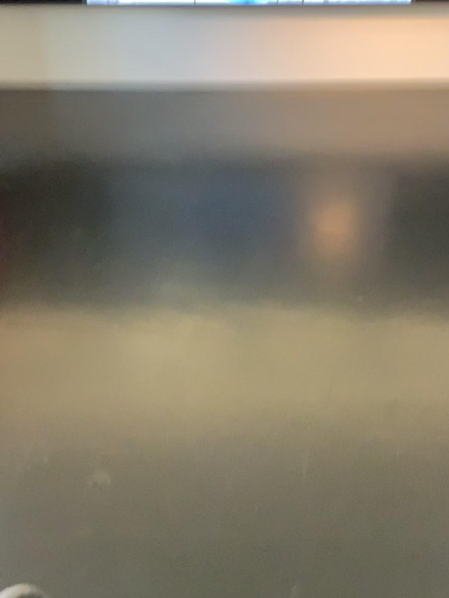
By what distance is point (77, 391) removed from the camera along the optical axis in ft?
13.8

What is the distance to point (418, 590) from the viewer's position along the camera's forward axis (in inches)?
125

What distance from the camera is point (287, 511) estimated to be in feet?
11.5

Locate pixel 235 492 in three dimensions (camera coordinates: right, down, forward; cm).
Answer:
(5, 87, 361)

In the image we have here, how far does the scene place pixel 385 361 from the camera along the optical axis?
4.40 meters

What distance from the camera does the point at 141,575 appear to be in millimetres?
3237

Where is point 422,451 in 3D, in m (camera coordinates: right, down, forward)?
(0.95, 0.73, 3.80)

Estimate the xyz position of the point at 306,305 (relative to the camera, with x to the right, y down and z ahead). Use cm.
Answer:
(51, 4, 491)

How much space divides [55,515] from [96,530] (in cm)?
21

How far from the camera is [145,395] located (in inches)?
165

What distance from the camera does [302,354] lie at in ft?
14.7

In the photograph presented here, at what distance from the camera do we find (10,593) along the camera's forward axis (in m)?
1.73

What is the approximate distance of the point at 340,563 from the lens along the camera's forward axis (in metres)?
3.28
